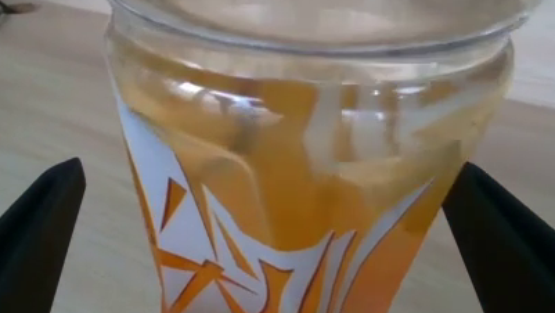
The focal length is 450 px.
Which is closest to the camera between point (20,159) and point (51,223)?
Point (51,223).
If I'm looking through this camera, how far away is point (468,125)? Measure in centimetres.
39.0 centimetres.
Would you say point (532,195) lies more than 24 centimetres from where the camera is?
Yes.
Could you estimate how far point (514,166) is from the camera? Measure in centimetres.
34.0 centimetres.
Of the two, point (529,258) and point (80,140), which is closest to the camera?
Point (529,258).
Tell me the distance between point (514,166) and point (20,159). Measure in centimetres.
35.6 centimetres.
